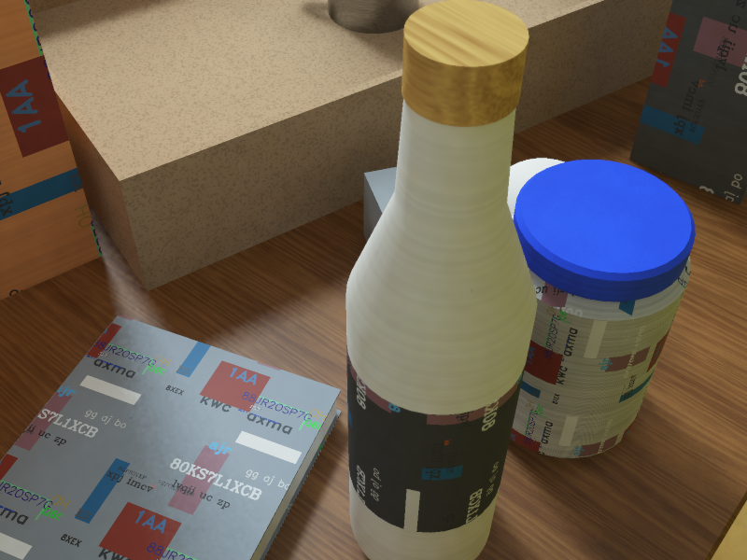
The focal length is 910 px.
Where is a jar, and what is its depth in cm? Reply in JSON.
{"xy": [597, 300], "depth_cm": 32.8}
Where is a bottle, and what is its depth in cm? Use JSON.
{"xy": [441, 298], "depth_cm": 25.4}
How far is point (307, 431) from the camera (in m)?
0.392
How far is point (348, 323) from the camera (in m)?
0.284
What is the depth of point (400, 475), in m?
0.311
